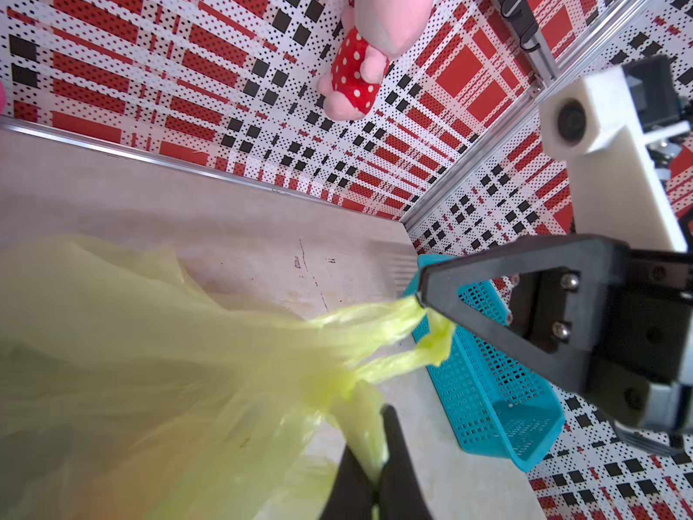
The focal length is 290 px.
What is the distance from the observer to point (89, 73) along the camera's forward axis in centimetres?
39.0

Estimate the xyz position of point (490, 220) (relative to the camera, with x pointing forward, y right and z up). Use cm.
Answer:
(68.2, 35.2, 9.0)

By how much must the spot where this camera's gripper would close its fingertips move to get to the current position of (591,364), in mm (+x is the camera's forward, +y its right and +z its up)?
(26, 101, 6)

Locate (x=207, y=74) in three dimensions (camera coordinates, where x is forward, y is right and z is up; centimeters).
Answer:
(42.7, -19.2, 24.4)

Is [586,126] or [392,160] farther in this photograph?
[392,160]

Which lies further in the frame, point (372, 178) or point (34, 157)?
point (372, 178)

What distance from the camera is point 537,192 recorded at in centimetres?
60.4

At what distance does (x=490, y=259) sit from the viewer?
0.413 feet

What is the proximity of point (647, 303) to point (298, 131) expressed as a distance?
1.769 ft

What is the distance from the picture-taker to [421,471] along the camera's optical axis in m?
0.421

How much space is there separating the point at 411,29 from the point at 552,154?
258 millimetres

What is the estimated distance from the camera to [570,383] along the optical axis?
0.403 ft

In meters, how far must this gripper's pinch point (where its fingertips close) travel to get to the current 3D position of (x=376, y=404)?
0.007

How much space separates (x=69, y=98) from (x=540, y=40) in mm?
705

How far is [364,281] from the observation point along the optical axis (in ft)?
1.903

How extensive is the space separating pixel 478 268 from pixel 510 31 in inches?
21.69

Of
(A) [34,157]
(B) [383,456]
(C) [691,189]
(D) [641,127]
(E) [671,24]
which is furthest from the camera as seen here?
(E) [671,24]

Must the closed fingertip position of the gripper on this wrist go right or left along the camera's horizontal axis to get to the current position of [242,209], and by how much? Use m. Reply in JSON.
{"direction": "left", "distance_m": 0.178}

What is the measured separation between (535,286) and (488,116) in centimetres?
62.3

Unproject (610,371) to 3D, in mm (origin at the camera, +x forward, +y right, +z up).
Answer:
(115, 112, -45)

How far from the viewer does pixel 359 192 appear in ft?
2.352

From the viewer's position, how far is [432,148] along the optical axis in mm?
669

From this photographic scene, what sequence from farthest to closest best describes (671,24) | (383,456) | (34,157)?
1. (671,24)
2. (34,157)
3. (383,456)

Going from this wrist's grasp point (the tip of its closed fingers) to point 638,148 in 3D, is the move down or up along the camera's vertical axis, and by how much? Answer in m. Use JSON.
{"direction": "up", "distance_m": 0.097}

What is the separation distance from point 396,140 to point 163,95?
0.412 m

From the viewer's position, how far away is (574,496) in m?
0.532

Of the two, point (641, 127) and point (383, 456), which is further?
point (641, 127)
